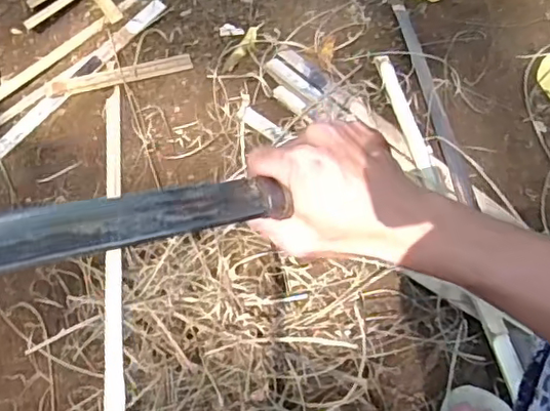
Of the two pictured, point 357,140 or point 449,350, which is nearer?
point 357,140

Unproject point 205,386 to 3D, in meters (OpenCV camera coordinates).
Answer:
(-0.090, 0.225, 0.806)

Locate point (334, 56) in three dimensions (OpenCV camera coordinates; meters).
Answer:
(0.107, -0.273, 1.068)

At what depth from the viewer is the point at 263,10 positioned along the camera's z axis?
3.600 ft

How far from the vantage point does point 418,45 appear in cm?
104.7

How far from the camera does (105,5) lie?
41.12 inches

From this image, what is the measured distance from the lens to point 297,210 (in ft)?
1.300

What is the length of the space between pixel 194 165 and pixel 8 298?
33.4cm

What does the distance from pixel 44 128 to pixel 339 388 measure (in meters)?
0.608

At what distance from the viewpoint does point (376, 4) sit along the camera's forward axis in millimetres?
1126

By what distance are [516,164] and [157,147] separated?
571mm

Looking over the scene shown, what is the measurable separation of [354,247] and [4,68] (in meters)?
0.881

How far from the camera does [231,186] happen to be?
400 mm

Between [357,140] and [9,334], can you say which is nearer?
[357,140]

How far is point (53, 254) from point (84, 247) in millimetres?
17

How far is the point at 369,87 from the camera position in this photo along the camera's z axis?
0.998 meters

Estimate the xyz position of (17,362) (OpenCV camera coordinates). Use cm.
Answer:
(-35.4, 21.0, 85.1)

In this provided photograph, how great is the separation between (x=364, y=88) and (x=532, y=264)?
25.90 inches

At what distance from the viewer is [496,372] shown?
81.7 cm

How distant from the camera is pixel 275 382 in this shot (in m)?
0.804
